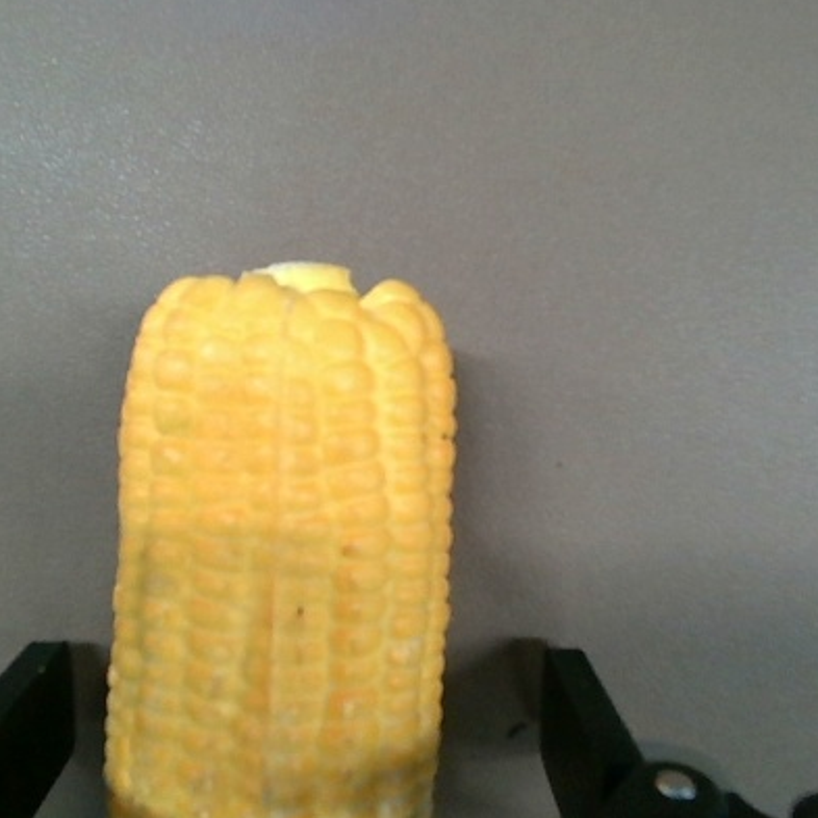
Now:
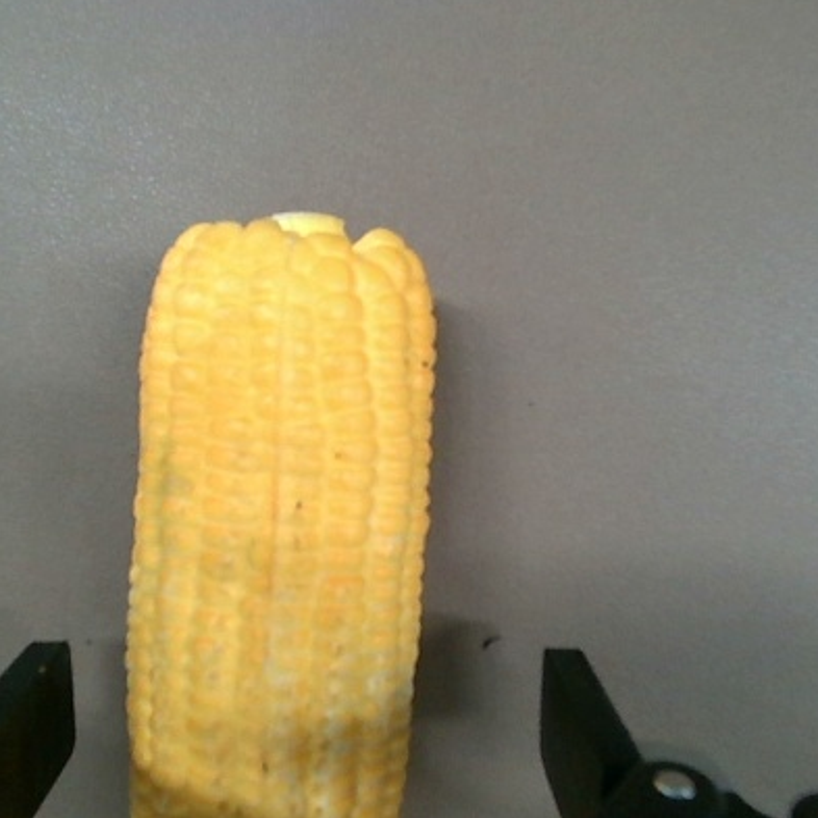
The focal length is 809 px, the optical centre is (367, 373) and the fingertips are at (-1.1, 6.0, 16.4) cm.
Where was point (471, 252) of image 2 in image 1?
[492, 297]
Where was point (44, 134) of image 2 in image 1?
[17, 168]
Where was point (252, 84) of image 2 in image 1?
[247, 112]
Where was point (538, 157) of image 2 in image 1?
[564, 190]
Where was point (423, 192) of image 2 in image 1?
[438, 230]
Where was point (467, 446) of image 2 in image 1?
[489, 513]
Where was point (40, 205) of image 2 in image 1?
[13, 246]
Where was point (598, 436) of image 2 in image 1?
[635, 500]
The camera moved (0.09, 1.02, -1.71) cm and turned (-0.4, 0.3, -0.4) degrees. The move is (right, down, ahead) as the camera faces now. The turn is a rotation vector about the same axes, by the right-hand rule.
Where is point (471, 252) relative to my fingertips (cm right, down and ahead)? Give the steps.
In image 1: (492, 297)
Lens distortion: small
Corrected for the turn = (492, 297) rotated by (0.4, -0.3, 0.4) degrees = (488, 292)
Parallax in y = 292 - 252 = 40 px
Pixels from centre = 292 - 373 = -81 px
Depth = (focal length * move down - pixels from centre * move ahead) / parallax = (809 * 1.02 - (-81) * (-1.71)) / 40 = (825.18 - 138.51) / 40 = 686.67 / 40 = 17.2 cm
Right of the camera = (x - centre x) * depth / focal length = (471 - 367) * 17.2 / 809 = 2.2 cm
Down from the camera = (y - centre y) * depth / focal length = (252 - 373) * 17.2 / 809 = -2.6 cm
Offset = (right, down, depth) - fingertips = (2.2, -2.6, 17.2) - (-1.1, 6.0, 16.4) = (3.3, -8.6, 0.8) cm
If I closed now, would that point be between the fingertips? no
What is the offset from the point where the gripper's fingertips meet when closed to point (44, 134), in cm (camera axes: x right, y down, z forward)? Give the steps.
In image 1: (17, 168)
Lens distortion: small
Corrected for the turn = (17, 168) rotated by (0.4, -0.3, 0.4) degrees = (13, 159)
Parallax in x = 13 - 44 = -31 px
Pixels from centre = 13 - 367 = -354 px
Depth = (focal length * move right - pixels from centre * move ahead) / parallax = (809 * 0.09 - (-354) * (-1.71)) / (-31) = (72.81 - 605.34) / (-31) = -532.53 / (-31) = 17.2 cm
Right of the camera = (x - centre x) * depth / focal length = (44 - 367) * 17.2 / 809 = -6.9 cm
Down from the camera = (y - centre y) * depth / focal length = (134 - 373) * 17.2 / 809 = -5.1 cm
Offset = (right, down, depth) - fingertips = (-6.9, -5.1, 17.2) - (-1.1, 6.0, 16.4) = (-5.8, -11.1, 0.8) cm
If I closed now, would that point be between the fingertips? no
